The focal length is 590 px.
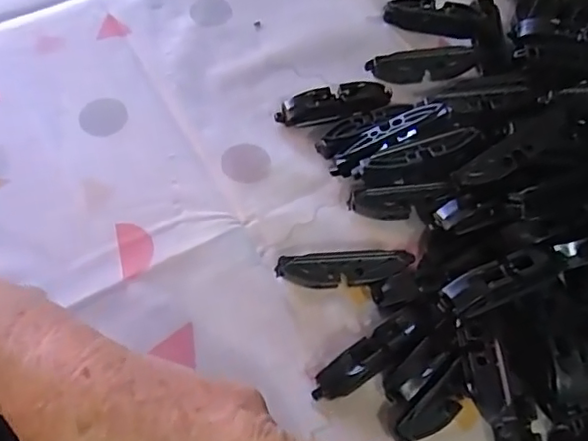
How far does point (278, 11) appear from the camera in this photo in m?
0.449

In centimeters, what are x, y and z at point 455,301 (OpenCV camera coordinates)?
(8.4, 4.2, 30.8)

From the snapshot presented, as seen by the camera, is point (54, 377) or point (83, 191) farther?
point (83, 191)

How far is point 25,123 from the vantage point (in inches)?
15.28

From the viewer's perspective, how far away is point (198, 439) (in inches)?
7.88

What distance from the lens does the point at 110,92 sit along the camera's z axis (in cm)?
40.6

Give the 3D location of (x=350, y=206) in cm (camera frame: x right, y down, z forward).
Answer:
(3.6, -0.9, 37.8)

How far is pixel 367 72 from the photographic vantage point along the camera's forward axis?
1.401ft

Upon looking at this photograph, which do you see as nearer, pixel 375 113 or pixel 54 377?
pixel 54 377

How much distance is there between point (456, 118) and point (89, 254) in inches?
9.43

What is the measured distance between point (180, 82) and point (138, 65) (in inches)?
1.33

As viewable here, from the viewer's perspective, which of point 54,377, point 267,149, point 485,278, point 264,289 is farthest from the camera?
point 267,149

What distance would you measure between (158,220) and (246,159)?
0.233 feet

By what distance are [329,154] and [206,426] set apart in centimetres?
22.5

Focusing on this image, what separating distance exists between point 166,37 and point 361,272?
0.231 meters

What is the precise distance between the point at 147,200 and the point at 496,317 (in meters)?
0.219

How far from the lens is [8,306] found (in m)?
0.215

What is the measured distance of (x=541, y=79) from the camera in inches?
15.27

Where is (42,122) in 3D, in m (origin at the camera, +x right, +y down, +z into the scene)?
(-0.169, -0.066, 0.391)

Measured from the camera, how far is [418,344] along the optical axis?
1.074ft

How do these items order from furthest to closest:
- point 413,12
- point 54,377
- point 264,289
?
point 413,12 → point 264,289 → point 54,377

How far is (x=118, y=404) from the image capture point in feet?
0.654

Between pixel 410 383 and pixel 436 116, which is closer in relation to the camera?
pixel 410 383
